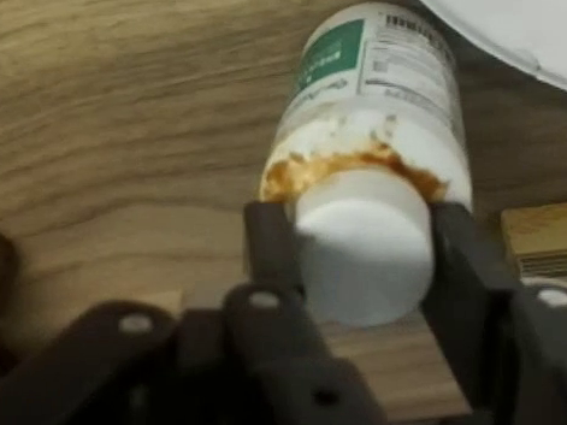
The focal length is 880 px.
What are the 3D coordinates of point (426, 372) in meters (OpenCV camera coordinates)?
(0.046, 0.051, 0.297)

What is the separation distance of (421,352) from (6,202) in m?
0.141

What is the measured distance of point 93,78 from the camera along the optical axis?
25.1 cm

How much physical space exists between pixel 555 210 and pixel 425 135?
3.74 inches

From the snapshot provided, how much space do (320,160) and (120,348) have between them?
2.79 inches

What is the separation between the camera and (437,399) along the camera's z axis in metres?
0.302

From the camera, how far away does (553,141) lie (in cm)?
25.3

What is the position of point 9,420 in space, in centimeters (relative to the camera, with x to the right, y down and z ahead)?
(-3.1, 2.3, 9.9)

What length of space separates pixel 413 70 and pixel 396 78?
0.010 m

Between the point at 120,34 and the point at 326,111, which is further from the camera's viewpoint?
the point at 120,34

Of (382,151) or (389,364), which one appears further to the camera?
(389,364)

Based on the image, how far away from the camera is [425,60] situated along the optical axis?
208mm

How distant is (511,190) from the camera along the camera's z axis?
0.262m

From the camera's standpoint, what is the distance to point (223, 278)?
28.4 cm

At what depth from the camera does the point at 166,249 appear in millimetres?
279

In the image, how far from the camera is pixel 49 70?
0.821 ft

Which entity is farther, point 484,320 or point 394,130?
point 394,130
